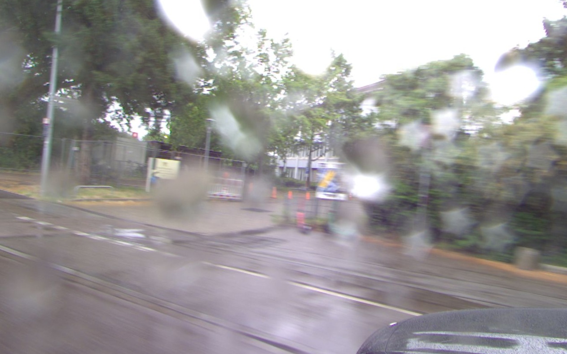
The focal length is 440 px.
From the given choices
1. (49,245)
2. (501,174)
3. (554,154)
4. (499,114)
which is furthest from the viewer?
(499,114)

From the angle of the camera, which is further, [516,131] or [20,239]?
[516,131]

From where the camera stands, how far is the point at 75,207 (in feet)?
47.2

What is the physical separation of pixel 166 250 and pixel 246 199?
647 inches

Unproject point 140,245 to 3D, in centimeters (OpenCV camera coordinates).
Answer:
(-286, 133, 904)

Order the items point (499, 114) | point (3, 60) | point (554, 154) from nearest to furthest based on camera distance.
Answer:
point (554, 154) < point (499, 114) < point (3, 60)

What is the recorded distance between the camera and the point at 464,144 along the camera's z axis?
36.6 ft

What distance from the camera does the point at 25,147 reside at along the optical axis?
25.8m

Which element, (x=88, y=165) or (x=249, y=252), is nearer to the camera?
(x=249, y=252)

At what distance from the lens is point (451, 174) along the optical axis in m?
10.5

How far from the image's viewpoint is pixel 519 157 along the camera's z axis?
9.59m

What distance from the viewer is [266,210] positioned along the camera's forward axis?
62.9 ft

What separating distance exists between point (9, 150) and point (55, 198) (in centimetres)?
1291

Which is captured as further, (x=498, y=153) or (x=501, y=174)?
(x=498, y=153)

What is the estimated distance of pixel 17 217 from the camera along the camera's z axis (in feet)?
36.8

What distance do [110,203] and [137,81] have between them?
4277mm

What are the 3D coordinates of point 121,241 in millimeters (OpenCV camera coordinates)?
(-3312, 1287, 9308)

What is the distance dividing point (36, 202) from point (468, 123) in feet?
43.8

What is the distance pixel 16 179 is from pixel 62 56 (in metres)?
6.14

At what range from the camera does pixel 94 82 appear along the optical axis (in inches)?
639

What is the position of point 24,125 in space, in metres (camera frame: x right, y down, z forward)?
(-14.79, -2.81, 26.51)

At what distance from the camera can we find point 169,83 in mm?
16607

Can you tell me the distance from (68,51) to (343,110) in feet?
102
